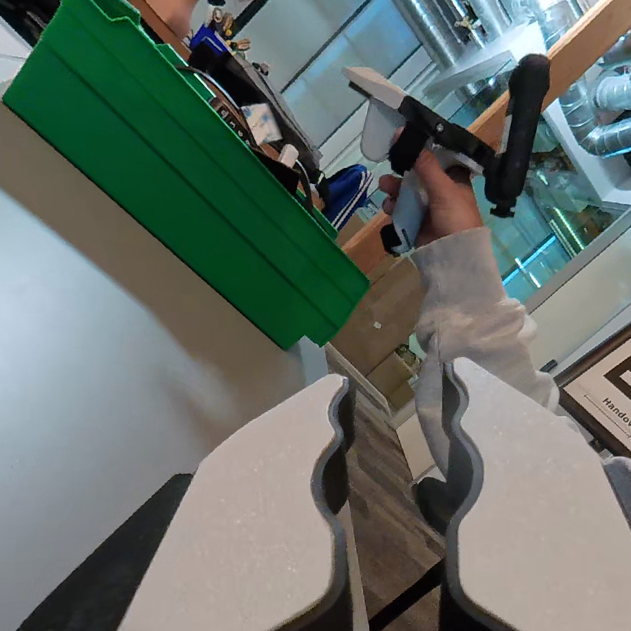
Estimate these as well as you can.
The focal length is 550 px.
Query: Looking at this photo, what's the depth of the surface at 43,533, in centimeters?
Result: 16.8cm
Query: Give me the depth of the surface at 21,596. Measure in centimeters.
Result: 14.6cm
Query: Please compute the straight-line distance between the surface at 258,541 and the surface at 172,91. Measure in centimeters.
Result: 41.3cm
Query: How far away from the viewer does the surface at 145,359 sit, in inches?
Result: 11.9in
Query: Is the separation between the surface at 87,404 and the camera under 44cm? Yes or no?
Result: yes
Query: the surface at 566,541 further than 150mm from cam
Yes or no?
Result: no
